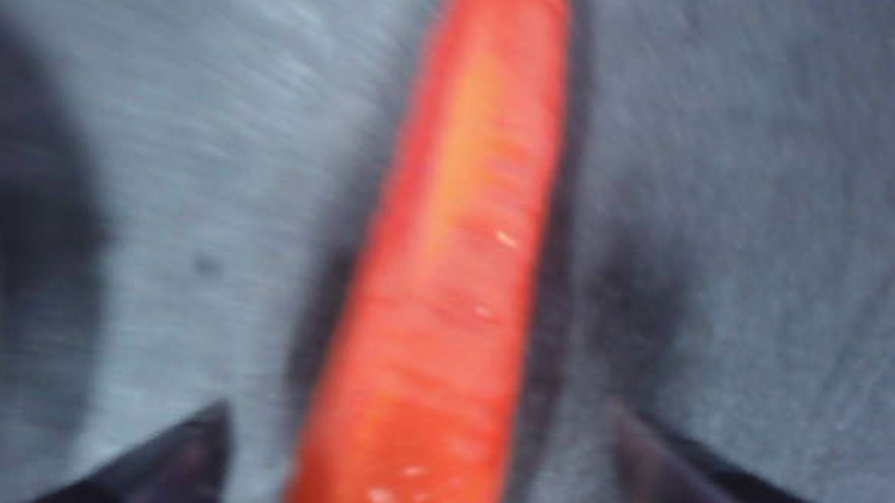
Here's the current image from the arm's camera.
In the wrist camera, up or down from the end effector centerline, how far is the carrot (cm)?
2.5 cm up in the tool frame.
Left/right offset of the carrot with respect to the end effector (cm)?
Roughly 0.2 cm right.
